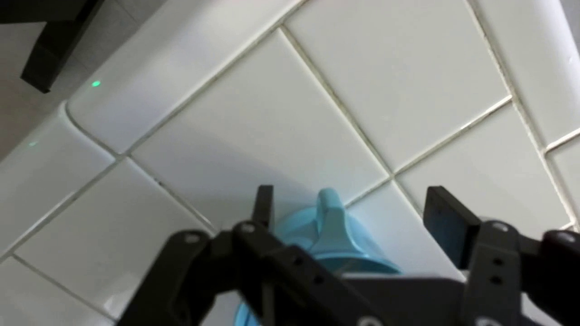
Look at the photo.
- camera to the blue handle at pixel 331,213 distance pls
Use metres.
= 0.183
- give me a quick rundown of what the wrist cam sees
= The camera is looking down at a white tiled surface with visible grout lines and a rounded tile edge. A light blue plastic item is partly in view at the bottom, between the black gripper fingers. A darker floor and a black object show in the top left corner.
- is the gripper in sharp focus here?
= No, the gripper looks blurry, especially near the bottom of the frame.
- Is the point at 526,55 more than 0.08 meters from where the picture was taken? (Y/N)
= Y.
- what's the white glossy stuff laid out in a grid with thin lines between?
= Those are ceramic-looking tiles with grout between them.
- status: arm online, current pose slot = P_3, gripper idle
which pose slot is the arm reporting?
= The arm is reporting pose slot P_3.
